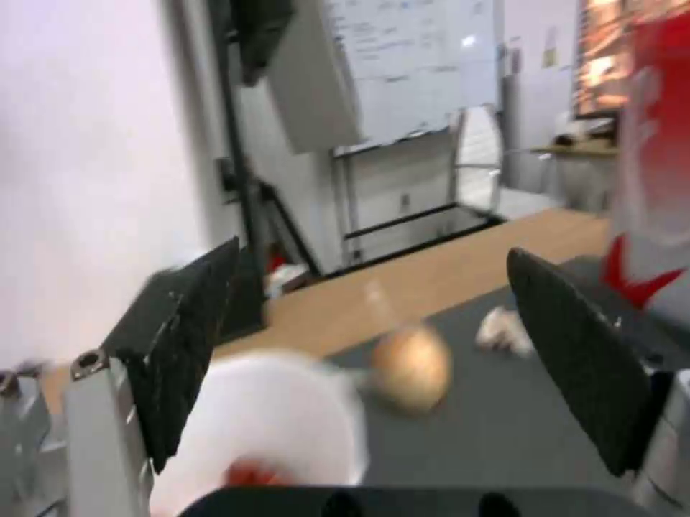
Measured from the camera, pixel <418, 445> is 35.3 cm away.
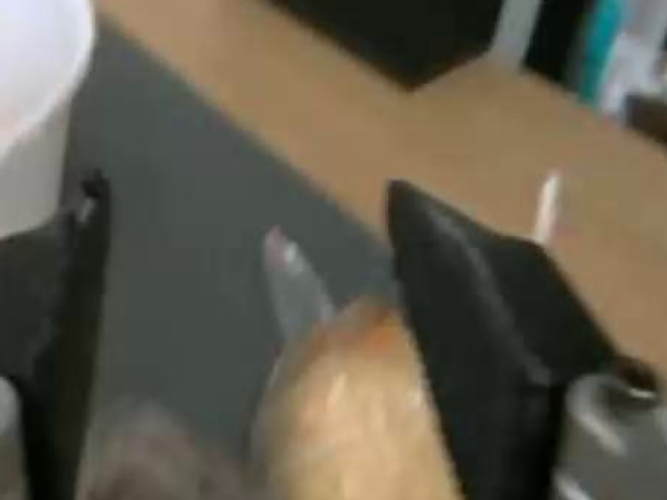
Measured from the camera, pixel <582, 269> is 42.7 cm away.
